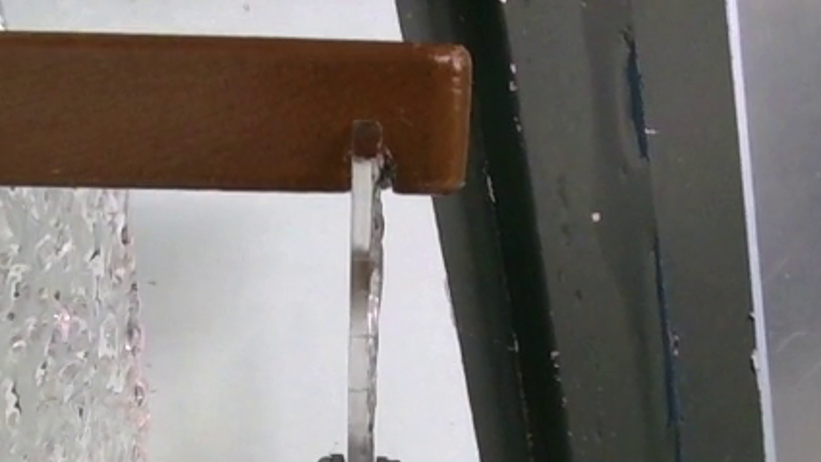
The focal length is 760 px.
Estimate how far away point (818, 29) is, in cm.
35.0
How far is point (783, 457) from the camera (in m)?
0.38
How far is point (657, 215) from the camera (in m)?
0.31
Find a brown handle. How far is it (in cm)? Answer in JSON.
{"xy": [62, 109], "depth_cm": 10.2}
